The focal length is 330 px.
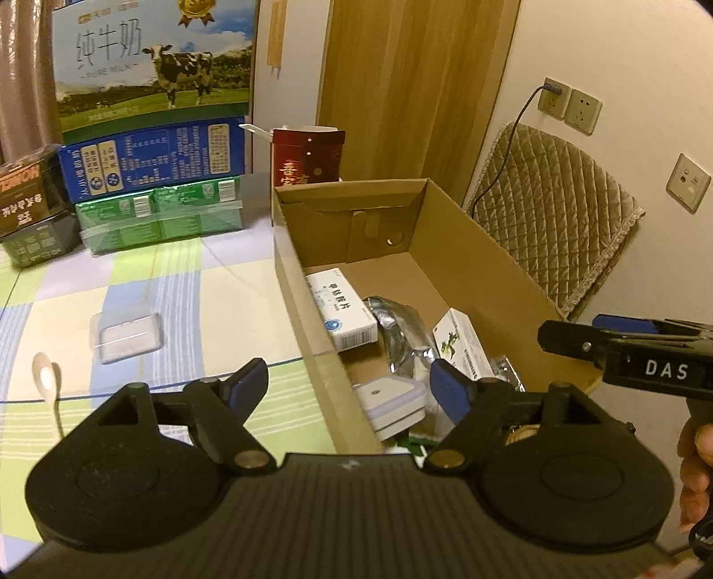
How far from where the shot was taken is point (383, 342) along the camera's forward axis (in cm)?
36.8

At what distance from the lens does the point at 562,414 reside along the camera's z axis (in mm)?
73

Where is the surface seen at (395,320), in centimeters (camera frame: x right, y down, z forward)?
(4.7, 3.8, 34.5)

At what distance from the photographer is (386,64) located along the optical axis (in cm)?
59.3

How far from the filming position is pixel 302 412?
1.029 ft

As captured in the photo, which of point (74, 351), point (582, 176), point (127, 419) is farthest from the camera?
point (582, 176)

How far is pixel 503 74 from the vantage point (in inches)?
27.80

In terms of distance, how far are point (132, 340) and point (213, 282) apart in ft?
0.447

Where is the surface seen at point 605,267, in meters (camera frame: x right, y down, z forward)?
(0.569, -0.036, 0.580)

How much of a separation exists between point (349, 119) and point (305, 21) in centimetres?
28.1

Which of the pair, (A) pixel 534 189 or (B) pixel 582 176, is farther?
(A) pixel 534 189

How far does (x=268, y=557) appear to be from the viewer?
36 millimetres

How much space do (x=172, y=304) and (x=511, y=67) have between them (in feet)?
3.099

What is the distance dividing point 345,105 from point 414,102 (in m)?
0.175

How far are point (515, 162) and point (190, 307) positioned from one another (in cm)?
76.2

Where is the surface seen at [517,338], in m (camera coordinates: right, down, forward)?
(0.182, 0.059, 0.327)

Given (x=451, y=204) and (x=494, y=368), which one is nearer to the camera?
(x=494, y=368)

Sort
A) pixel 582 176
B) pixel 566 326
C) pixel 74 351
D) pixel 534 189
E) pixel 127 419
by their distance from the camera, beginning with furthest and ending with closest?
pixel 534 189 → pixel 582 176 → pixel 74 351 → pixel 566 326 → pixel 127 419

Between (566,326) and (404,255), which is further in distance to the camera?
(404,255)

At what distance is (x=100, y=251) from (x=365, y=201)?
0.420 metres

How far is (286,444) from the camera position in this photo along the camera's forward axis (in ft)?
0.937

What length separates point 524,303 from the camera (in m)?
0.310

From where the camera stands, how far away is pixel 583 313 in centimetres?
67.2
